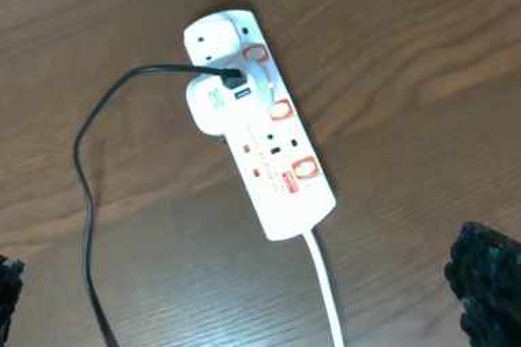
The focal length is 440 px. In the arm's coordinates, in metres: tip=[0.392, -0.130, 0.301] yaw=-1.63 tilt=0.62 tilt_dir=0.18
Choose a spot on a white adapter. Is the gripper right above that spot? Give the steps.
White adapter: pixel (242, 109)
Where the gripper would land: (271, 214)
Gap right in the image ~ -0.021 m
Gap up in the image ~ 0.084 m
Image right, in the arm's axes = (cos(yaw), sin(yaw)) = (cos(-1.63), sin(-1.63)) = (-0.059, -0.998)
Image up, in the arm's axes = (-sin(yaw), cos(yaw)) = (0.998, -0.059)
Move = gap right * image right + gap up * image up = -0.021 * (-0.059, -0.998) + 0.084 * (0.998, -0.059) = (0.085, 0.016) m
Goal = tip + move = (0.392, -0.130) + (0.085, 0.016) = (0.477, -0.114) m
Distance to move = sqrt(0.085**2 + 0.016**2) = 0.086 m
Lined up (within 0.02 m)? 0.086 >= 0.02, so no
